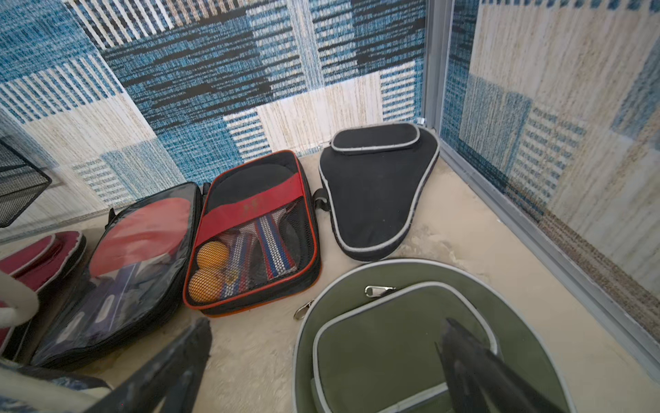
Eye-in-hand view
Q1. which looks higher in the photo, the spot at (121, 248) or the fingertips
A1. The spot at (121, 248)

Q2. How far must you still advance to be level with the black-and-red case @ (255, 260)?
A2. 166 mm

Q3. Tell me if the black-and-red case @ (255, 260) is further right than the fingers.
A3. No

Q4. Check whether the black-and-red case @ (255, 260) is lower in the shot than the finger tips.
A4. No

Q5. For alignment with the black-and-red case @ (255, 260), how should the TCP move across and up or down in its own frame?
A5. Left 90 mm, down 99 mm

